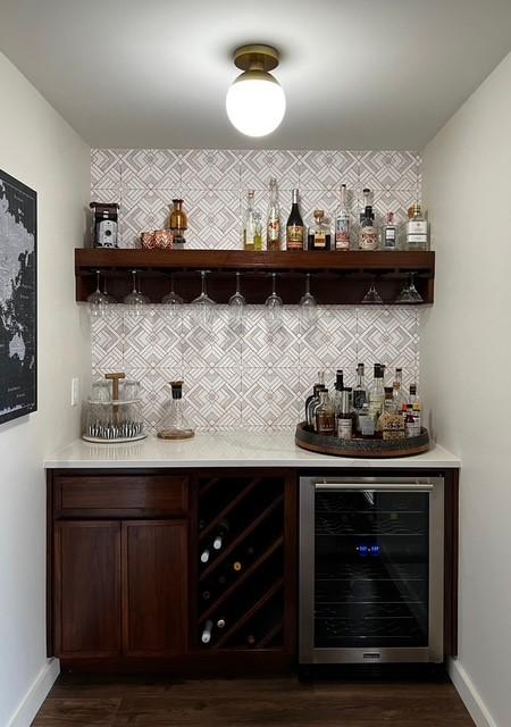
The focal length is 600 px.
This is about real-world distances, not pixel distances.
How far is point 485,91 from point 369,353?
1334 mm

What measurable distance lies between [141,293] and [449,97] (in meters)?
1.64

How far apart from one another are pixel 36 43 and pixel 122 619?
216 centimetres

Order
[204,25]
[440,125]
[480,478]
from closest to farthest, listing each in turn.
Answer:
1. [204,25]
2. [480,478]
3. [440,125]

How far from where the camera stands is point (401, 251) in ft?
9.23

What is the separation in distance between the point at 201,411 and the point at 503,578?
1640 millimetres

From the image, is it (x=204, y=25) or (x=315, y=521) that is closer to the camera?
(x=204, y=25)

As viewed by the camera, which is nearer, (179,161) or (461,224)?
(461,224)

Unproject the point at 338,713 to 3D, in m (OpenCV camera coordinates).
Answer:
(0.32, 1.34, 2.29)

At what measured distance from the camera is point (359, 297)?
3064mm

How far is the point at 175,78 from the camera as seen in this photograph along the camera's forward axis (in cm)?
217

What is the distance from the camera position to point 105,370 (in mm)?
3090

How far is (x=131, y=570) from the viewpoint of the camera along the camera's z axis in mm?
2467

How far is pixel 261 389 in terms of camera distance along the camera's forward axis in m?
3.12

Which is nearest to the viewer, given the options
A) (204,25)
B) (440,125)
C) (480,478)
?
(204,25)

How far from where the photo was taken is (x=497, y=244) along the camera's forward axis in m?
2.09

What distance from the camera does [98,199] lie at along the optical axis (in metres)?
3.06

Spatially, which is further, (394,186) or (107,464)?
(394,186)

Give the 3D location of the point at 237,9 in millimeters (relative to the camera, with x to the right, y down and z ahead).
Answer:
(-50, -1010, 1712)

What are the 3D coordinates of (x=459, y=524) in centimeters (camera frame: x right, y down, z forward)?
(83, 66, 245)

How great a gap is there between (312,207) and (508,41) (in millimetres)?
1313

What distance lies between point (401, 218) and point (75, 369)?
179 cm

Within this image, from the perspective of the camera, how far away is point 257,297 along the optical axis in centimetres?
306
